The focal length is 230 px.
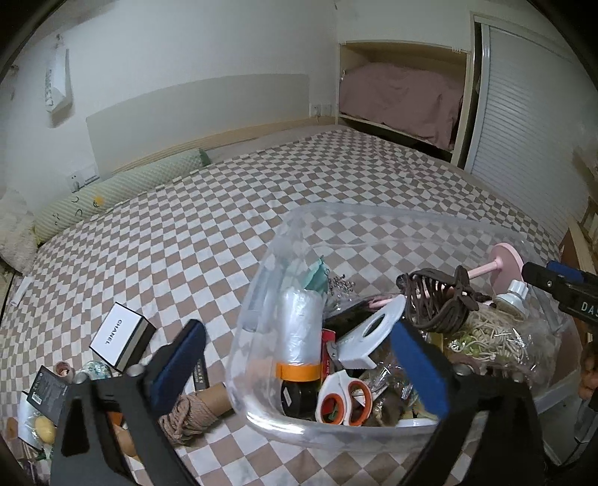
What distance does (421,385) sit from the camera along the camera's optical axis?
0.072 meters

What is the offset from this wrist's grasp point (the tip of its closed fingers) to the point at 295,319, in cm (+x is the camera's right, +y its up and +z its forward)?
(-0.1, -2.0, 6.7)

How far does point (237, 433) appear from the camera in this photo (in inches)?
9.41

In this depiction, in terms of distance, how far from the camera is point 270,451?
222 mm

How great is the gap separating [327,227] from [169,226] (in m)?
0.514

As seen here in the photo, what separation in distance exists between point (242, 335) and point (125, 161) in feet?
3.465

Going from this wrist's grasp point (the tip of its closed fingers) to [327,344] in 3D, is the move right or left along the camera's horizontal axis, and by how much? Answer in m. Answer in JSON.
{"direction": "right", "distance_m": 0.031}

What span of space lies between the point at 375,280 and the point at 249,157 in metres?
0.781

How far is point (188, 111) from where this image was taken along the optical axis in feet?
2.652

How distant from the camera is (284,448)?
0.743 ft

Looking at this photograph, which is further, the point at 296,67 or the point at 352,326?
the point at 296,67

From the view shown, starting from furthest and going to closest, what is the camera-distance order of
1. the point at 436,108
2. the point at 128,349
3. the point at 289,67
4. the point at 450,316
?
1. the point at 289,67
2. the point at 436,108
3. the point at 128,349
4. the point at 450,316

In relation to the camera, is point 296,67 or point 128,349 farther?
point 296,67

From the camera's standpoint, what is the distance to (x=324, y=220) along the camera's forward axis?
284mm

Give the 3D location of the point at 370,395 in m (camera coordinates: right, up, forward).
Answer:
(0.078, -0.145, 0.199)

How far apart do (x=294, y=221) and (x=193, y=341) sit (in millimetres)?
195

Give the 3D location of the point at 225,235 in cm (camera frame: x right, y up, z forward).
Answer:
(-17.6, 5.3, 55.6)

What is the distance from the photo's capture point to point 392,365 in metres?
0.171

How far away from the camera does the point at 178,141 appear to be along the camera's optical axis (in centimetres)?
87.2

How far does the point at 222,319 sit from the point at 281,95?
116.7 centimetres

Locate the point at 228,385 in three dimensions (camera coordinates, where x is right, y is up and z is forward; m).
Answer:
(-0.045, -0.086, 0.131)

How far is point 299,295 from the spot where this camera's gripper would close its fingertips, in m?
0.074

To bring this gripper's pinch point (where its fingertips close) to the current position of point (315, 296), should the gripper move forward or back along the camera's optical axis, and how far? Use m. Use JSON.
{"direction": "forward", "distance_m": 0.077}

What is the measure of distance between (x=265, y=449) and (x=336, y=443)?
8.14 inches

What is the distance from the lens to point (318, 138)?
1.085 meters

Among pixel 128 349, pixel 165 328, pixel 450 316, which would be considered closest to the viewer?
pixel 450 316

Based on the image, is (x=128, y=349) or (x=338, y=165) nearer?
(x=128, y=349)
